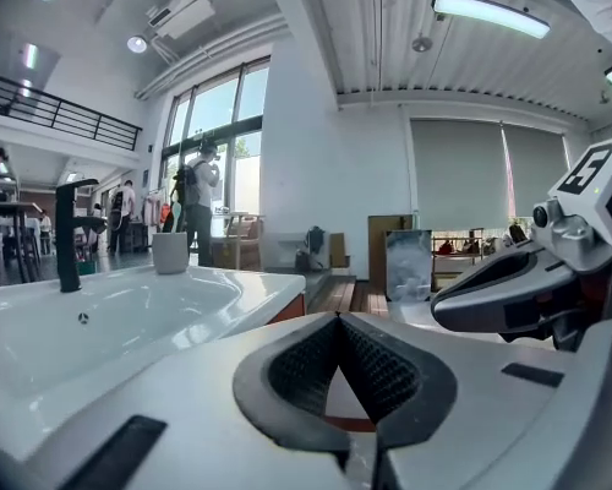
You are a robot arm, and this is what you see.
Prompt: The spot at (318,300) closer than 100 cm to the lens? (Y/N)
Response: N

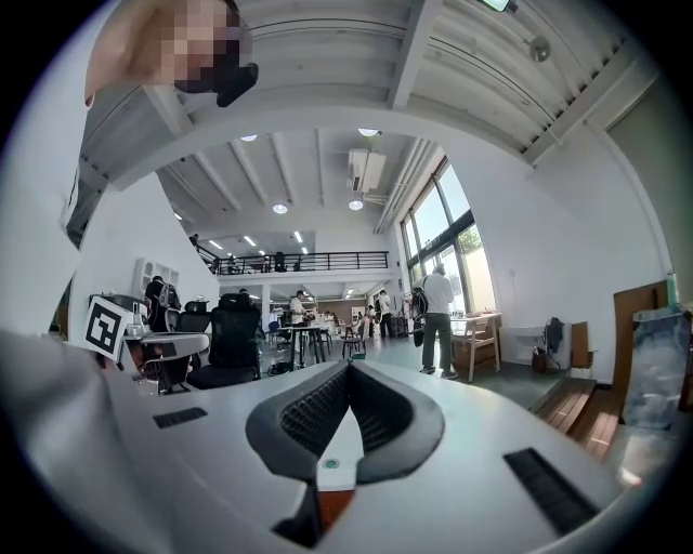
Prompt: The spot at (338,181) closer than 800 cm to the lens? (Y/N)
Response: Y

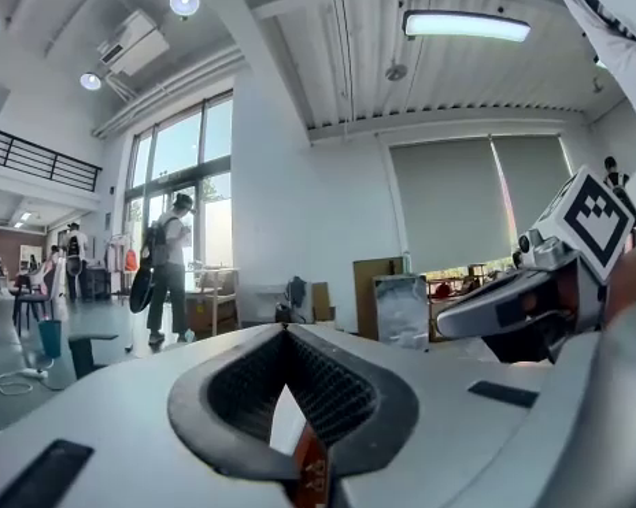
Prompt: The spot at (296,99) closer than 90 cm to the lens? (Y/N)
Response: N

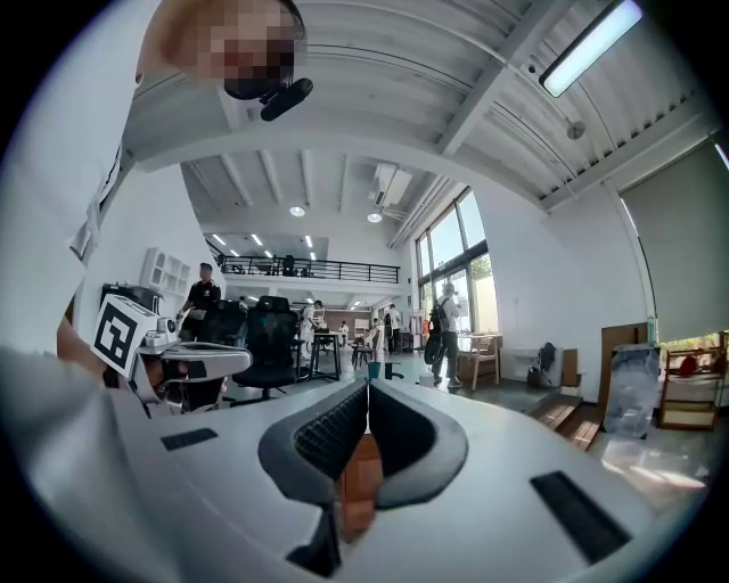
Prompt: The spot at (472,369) closer than 100 cm to the lens? (Y/N)
Response: N

